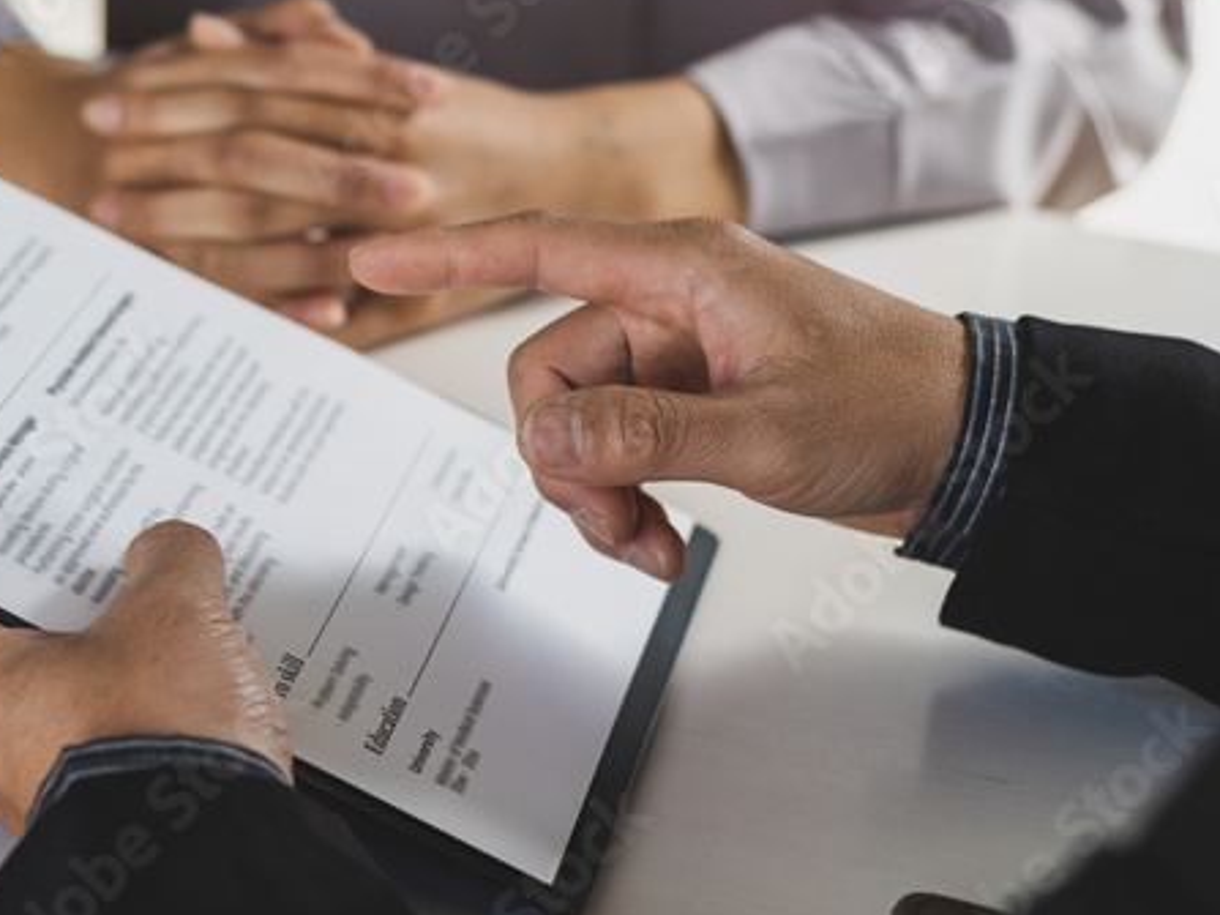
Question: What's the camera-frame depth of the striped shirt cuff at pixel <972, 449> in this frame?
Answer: I'd say 67.4 centimeters.

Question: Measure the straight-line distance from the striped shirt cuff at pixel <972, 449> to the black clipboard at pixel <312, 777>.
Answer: approx 18.0 centimeters

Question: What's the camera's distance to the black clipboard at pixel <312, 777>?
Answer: The black clipboard at pixel <312, 777> sits about 61.3 centimeters away.

